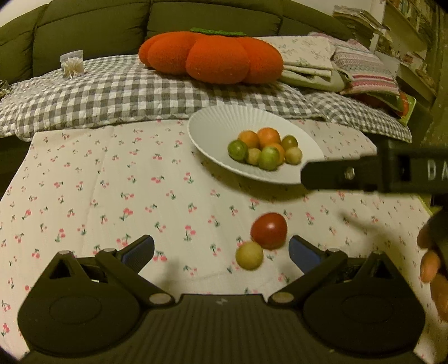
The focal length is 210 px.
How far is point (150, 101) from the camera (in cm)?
36.2
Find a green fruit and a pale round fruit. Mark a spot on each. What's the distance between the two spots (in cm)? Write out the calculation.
Green fruit: at (237, 148), depth ≈ 27.8 cm
Pale round fruit: at (249, 254), depth ≈ 18.5 cm
Offset in the image plane ≈ 11.5 cm
Depth offset = 27.8 − 18.5 = 9.3 cm
Distance = √(offset in the image plane² + depth offset²) = √(11.5² + 9.3²) = 14.8 cm
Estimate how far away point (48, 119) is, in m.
0.301
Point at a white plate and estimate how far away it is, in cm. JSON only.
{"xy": [213, 126], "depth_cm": 33.3}
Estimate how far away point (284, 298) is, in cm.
6.0
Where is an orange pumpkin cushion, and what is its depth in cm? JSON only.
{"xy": [221, 60], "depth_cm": 35.2}
